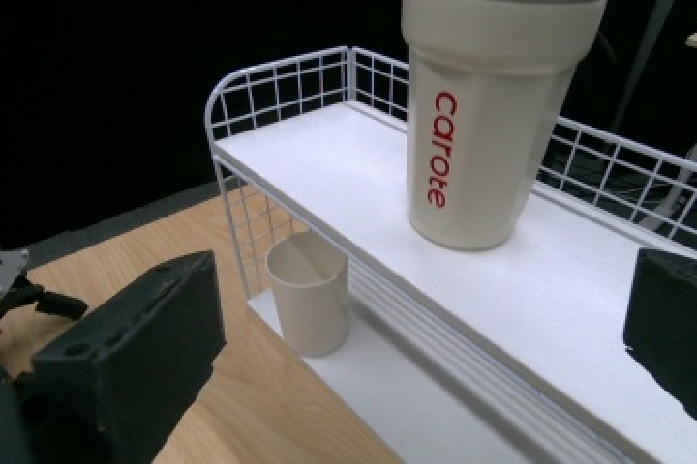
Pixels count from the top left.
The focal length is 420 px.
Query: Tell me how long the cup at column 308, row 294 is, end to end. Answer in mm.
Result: About 115 millimeters
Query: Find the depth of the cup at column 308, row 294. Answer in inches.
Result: About 13.5 inches
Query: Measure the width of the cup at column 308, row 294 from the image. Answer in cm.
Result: About 6.2 centimeters
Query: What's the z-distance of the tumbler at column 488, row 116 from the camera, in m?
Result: About 0.191 meters
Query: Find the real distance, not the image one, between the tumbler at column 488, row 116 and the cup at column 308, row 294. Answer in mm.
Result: About 213 millimeters
